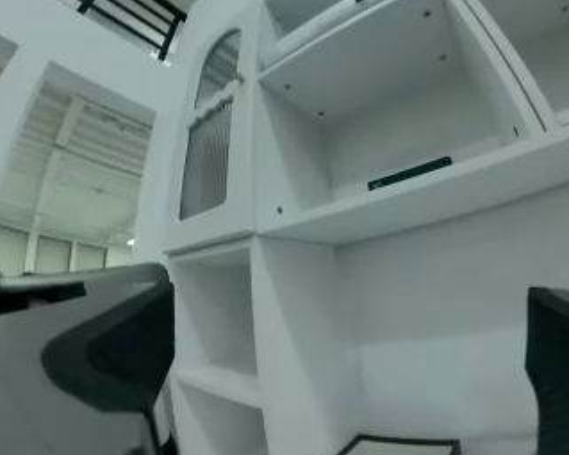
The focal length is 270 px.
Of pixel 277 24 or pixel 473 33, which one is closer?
pixel 473 33

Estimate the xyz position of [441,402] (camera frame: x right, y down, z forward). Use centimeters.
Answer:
(25.7, 32.9, 41.0)

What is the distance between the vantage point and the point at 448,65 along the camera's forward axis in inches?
16.67

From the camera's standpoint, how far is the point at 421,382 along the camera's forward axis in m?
0.438

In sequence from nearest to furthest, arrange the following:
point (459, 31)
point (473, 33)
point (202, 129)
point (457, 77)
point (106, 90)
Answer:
point (473, 33)
point (459, 31)
point (457, 77)
point (202, 129)
point (106, 90)

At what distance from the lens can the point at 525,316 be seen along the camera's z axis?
333 millimetres

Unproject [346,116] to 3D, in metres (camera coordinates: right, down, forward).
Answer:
(0.151, -0.274, 0.619)

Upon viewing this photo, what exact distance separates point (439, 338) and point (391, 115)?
0.470 metres

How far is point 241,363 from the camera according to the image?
0.636 m

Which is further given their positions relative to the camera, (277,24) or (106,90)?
(106,90)

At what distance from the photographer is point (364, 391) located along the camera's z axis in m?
0.510

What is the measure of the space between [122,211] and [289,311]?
446.7 cm

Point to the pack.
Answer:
[425,168]

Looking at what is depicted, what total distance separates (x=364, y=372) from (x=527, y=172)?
46.6cm

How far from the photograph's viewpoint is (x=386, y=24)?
1.146 feet

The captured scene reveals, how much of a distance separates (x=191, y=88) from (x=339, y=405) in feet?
2.709

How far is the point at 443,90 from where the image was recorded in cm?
45.3

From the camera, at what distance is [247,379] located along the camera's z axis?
50.6 cm
